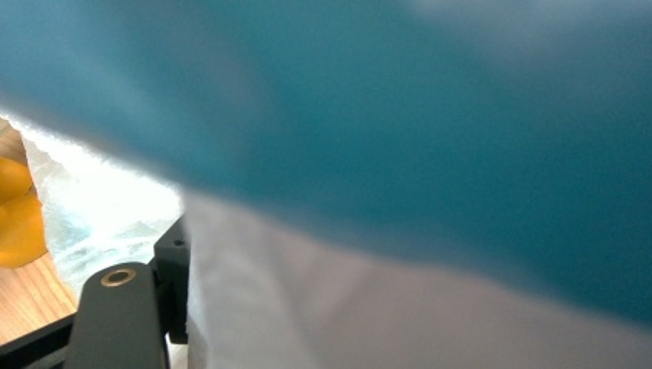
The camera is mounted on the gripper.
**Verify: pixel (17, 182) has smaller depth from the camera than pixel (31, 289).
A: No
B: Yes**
A: No

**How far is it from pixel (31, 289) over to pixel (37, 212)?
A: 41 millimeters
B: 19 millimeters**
A: 41 millimeters

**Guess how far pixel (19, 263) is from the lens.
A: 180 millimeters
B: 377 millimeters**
A: 180 millimeters

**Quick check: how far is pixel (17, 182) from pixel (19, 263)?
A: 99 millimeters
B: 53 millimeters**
B: 53 millimeters

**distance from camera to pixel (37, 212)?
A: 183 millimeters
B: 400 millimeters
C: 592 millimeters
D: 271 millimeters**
A: 183 millimeters

